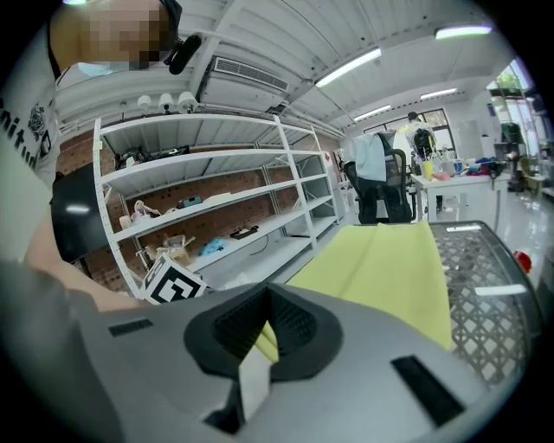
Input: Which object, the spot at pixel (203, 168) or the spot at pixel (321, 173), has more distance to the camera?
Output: The spot at pixel (321, 173).
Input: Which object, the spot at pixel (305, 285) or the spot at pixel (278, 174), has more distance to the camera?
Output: The spot at pixel (278, 174).
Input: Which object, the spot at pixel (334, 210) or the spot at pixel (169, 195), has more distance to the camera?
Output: The spot at pixel (334, 210).
